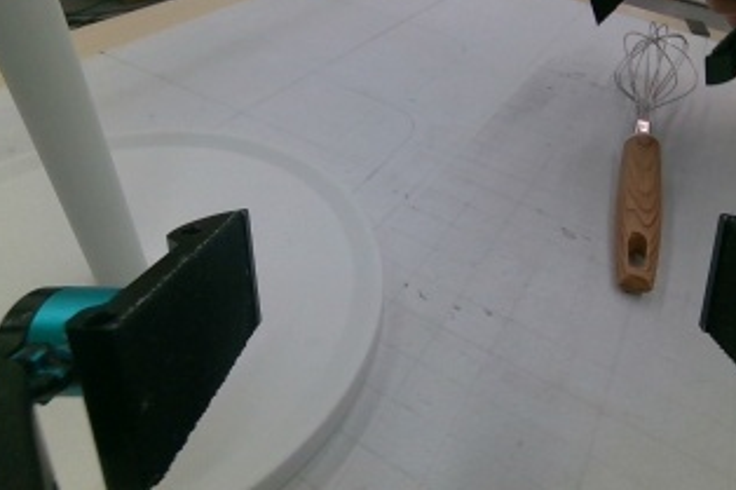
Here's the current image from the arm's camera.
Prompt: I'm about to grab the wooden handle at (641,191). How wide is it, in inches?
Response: 0.9 inches or so.

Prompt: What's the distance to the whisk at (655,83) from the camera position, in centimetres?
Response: Roughly 42.8 centimetres.

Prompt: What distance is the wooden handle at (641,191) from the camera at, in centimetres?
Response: Its depth is about 27.7 centimetres.

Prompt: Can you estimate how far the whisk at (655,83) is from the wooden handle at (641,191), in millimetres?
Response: Roughly 195 millimetres.

